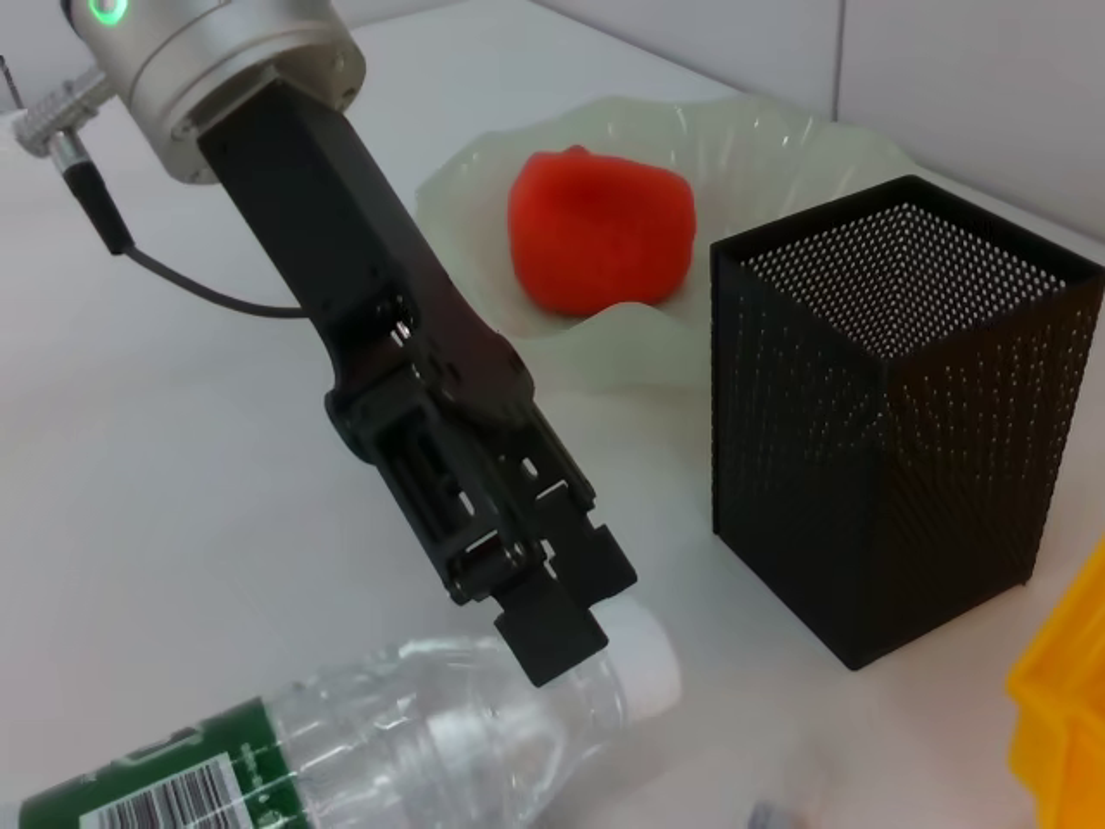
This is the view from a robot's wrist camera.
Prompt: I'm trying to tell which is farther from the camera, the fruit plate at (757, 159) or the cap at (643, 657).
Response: The fruit plate.

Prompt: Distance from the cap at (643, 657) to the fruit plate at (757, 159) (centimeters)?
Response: 32.3 centimeters.

